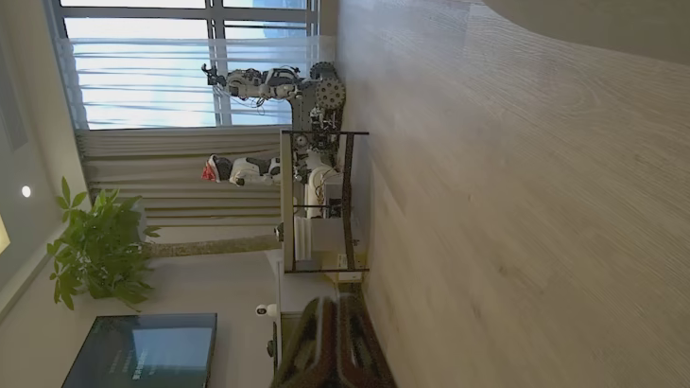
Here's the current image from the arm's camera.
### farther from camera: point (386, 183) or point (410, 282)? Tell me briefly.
Checking point (386, 183) against point (410, 282), the farther from the camera turns out to be point (386, 183).

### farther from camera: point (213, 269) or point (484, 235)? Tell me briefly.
Checking point (213, 269) against point (484, 235), the farther from the camera turns out to be point (213, 269).

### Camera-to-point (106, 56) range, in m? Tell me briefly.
Looking through the camera, point (106, 56) is about 3.72 meters away.

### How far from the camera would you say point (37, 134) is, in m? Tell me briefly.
Seen from the camera, point (37, 134) lies at a depth of 3.72 meters.

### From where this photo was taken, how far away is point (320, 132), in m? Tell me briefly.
From the lens, point (320, 132) is about 3.57 meters away.

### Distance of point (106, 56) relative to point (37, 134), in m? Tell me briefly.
The segment joining point (37, 134) and point (106, 56) has a length of 0.84 meters.

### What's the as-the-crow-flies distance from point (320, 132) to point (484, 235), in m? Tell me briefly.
Point (320, 132) and point (484, 235) sit about 2.55 meters from each other.

